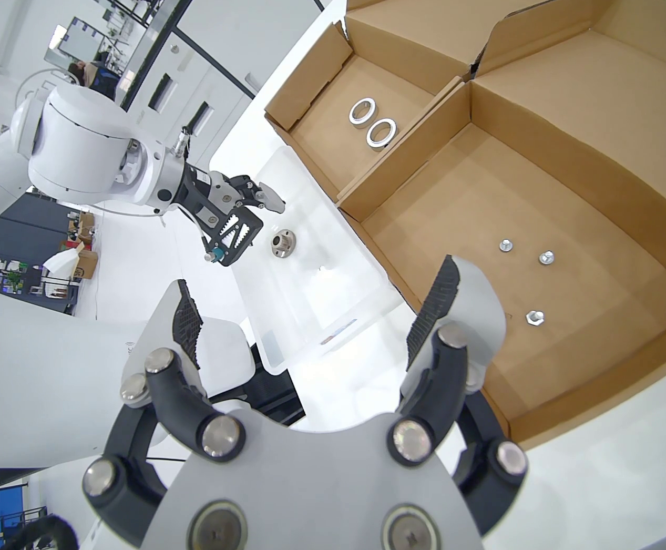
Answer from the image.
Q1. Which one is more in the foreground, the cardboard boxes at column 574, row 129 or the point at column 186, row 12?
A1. The cardboard boxes at column 574, row 129

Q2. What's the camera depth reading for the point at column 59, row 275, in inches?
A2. ~115.3 inches

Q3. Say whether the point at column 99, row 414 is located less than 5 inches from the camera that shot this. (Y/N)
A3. N

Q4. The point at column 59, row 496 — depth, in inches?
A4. ~80.2 inches

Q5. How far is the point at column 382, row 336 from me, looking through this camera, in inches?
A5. ~13.7 inches

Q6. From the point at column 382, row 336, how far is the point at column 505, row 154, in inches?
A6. ~11.0 inches

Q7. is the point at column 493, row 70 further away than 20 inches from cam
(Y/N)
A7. N

